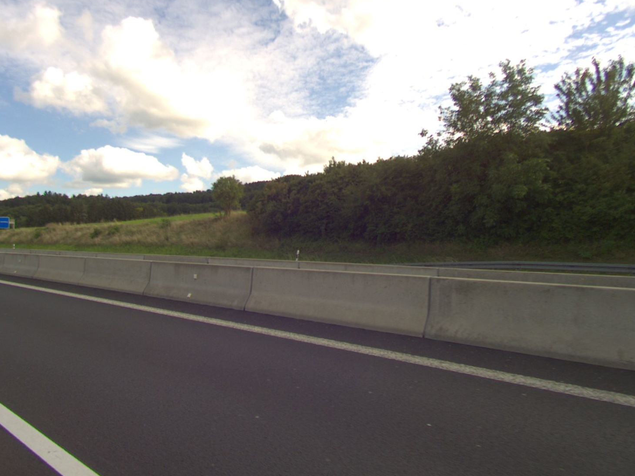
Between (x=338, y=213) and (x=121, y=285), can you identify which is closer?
(x=121, y=285)

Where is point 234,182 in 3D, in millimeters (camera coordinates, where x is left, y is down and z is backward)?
(8341, -5454, -42889)

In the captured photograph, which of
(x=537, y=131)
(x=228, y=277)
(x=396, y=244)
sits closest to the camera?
(x=228, y=277)

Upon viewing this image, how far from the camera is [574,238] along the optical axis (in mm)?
23052

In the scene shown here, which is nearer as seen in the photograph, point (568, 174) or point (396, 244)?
point (568, 174)

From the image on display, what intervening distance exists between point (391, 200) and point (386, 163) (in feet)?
10.5

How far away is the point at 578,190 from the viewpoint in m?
23.1

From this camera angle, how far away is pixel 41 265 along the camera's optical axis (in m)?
14.2

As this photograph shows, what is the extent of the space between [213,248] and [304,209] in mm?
10093

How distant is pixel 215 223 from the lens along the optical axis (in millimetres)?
41772

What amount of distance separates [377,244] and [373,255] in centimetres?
86

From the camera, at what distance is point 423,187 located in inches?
1161

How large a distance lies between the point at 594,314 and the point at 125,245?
47788 millimetres

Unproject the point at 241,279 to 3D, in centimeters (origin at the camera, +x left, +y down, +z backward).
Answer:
(150, 78, -841)

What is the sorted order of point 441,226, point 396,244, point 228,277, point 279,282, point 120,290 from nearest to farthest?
1. point 279,282
2. point 228,277
3. point 120,290
4. point 441,226
5. point 396,244

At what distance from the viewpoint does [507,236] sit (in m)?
25.5

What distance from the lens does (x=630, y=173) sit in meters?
22.0

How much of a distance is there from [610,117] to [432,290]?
22.3 meters

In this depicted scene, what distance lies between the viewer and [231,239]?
37392 millimetres

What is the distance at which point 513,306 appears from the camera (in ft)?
18.6

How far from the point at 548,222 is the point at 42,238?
65.5 metres

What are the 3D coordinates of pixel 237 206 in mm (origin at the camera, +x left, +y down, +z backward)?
(8146, -3087, -43458)

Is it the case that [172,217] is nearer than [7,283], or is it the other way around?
[7,283]
